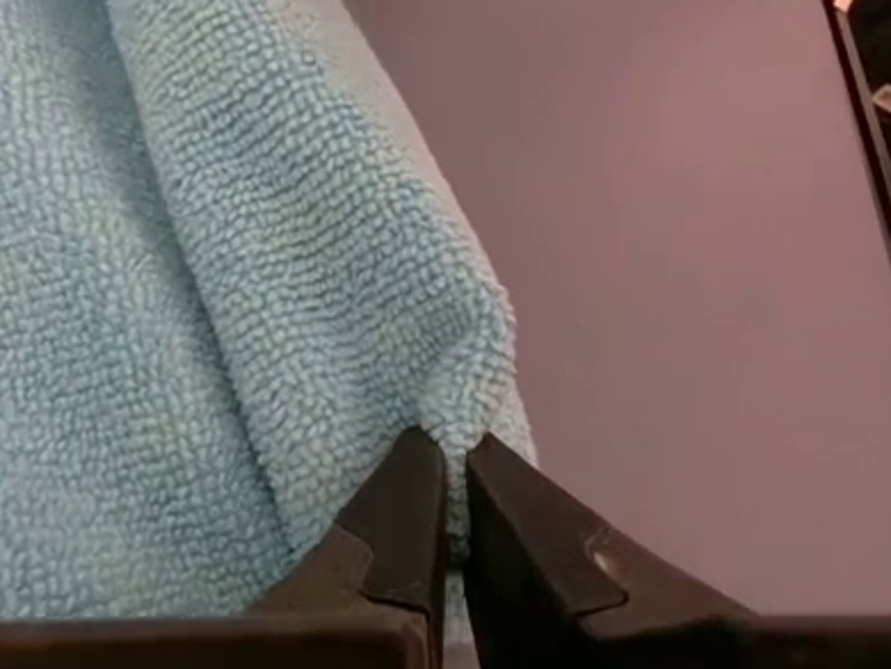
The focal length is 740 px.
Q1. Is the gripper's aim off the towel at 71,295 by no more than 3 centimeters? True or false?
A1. False.

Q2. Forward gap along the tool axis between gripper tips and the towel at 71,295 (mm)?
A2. About 17 millimeters, forward only.

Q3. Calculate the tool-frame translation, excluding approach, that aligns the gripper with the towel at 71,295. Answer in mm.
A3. The gripper should go 60 millimeters left and 22 millimeters up.

